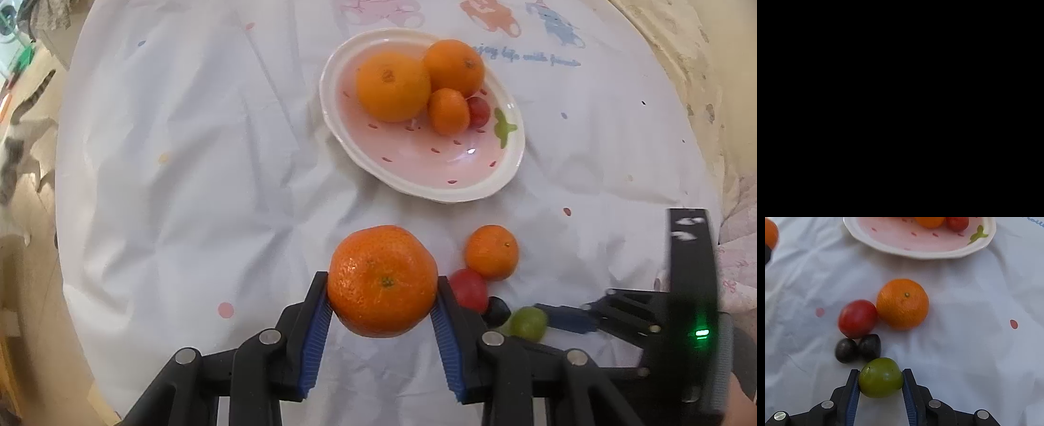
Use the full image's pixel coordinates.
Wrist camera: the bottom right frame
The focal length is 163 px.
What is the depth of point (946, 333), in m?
0.13
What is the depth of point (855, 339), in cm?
13.6
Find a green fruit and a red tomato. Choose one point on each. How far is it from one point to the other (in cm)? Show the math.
Green fruit: pixel (881, 380), depth ≈ 10.7 cm
Red tomato: pixel (857, 318), depth ≈ 13.0 cm
Difference in the image plane ≈ 4.8 cm
Depth difference = 13.0 − 10.7 = 2.3 cm
Straight-line distance = √(difference in the image plane² + depth difference²) = √(4.8² + 2.3²) = 5.3 cm
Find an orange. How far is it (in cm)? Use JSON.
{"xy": [902, 304], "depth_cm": 12.2}
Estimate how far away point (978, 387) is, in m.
0.11
